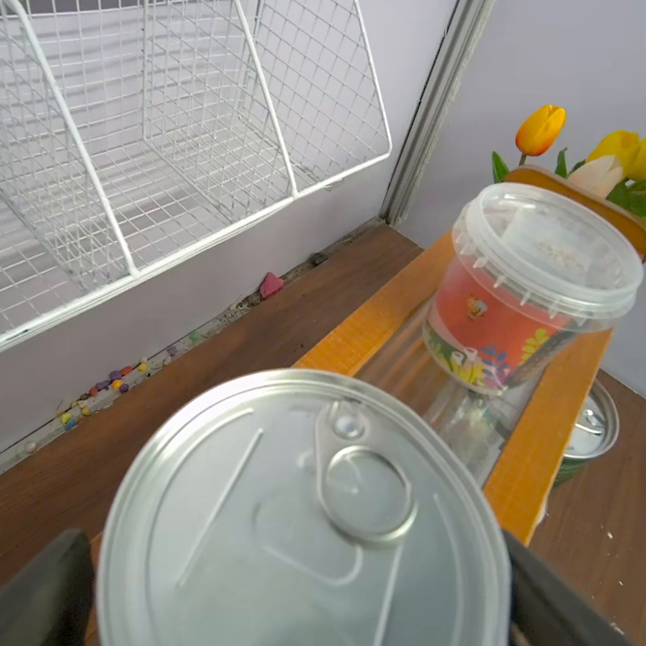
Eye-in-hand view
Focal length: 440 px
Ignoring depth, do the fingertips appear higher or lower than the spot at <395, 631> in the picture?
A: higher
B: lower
A
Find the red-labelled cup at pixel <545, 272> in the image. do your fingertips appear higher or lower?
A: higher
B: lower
B
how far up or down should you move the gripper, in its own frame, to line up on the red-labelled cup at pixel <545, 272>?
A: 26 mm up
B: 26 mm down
A
